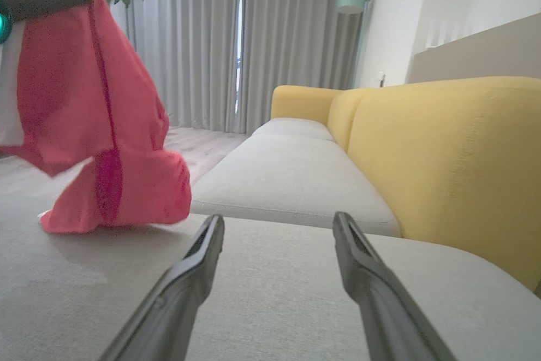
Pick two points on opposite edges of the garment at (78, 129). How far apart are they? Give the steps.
True size ≈ 23.6 cm
Endpoints: (27, 21), (124, 225)
Apparent size = √((124 − 27)² + (225 − 21)²) = 226 px
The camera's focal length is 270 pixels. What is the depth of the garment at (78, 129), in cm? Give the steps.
Distance = focal length × true size ÷ apparent size = 270 × 23.6 ÷ 226 = 28.2 cm
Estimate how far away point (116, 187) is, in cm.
33.9
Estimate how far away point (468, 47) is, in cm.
105.5
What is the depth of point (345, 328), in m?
0.268
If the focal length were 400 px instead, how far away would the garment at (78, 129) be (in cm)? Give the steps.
Distance = focal length × true size ÷ apparent size = 400 × 23.6 ÷ 226 = 41.8 cm
